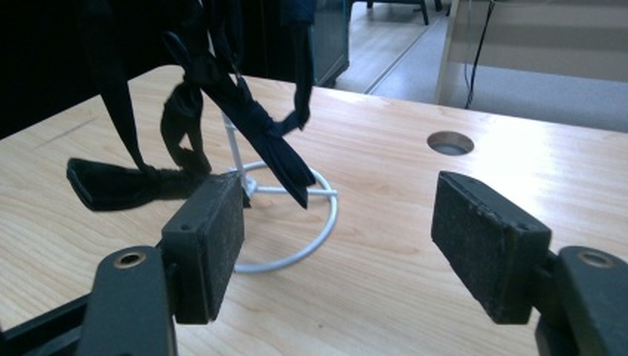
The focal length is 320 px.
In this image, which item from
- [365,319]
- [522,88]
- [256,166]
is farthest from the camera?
[522,88]

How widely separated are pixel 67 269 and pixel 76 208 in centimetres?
8.0

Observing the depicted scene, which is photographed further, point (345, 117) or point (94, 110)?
point (94, 110)

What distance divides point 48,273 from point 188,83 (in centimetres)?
22.8

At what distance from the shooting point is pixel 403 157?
0.342 m

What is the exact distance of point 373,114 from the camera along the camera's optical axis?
416 millimetres

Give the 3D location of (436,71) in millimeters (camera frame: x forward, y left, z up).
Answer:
(2018, -773, 664)

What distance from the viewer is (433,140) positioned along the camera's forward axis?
377 mm

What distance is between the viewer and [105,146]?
1.332ft

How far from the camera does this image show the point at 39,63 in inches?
35.81

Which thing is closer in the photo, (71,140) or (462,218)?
(462,218)

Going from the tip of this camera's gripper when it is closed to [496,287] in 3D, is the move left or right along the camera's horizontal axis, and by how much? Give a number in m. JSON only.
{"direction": "right", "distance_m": 0.032}

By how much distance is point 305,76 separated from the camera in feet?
0.512

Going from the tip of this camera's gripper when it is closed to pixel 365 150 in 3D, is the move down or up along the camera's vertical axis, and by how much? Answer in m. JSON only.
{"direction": "up", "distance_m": 0.036}

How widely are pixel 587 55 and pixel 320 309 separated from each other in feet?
4.640

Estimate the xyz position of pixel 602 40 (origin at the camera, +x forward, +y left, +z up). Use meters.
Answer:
(1.080, -0.973, 0.461)

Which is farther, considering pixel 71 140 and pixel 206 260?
pixel 71 140

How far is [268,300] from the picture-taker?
22.7 cm

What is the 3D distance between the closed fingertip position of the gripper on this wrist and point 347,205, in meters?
0.184

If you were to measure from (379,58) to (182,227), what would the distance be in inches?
94.05

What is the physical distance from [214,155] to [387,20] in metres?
3.085

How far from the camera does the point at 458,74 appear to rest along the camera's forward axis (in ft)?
5.052

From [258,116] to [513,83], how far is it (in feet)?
6.859

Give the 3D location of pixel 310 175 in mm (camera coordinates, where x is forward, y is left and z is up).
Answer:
(186, 2, 1)

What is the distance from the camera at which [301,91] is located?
0.161 metres

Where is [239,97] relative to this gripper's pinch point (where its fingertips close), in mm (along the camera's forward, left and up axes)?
(55, 47, 48)

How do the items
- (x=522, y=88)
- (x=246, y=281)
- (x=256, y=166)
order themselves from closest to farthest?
(x=246, y=281) → (x=256, y=166) → (x=522, y=88)
